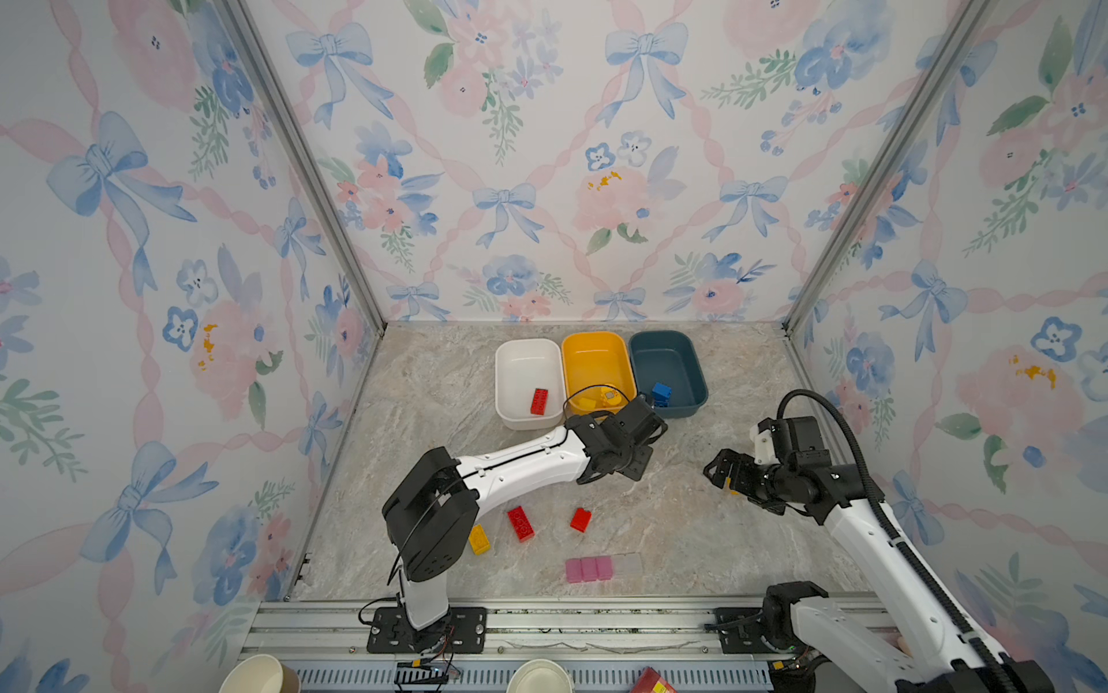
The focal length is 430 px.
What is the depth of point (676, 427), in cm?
102.2
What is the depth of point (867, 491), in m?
0.535
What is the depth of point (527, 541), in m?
0.851
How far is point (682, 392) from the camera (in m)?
1.064
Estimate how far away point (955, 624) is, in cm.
41.8
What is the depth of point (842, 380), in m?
1.056
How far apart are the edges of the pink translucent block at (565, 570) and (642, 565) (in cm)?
14.8
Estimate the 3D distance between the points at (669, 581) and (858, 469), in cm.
42.3
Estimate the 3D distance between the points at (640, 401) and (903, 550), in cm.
34.7
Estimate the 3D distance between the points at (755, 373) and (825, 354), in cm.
18.5
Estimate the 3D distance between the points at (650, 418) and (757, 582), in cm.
43.3
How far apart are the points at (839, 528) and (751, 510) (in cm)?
38.8
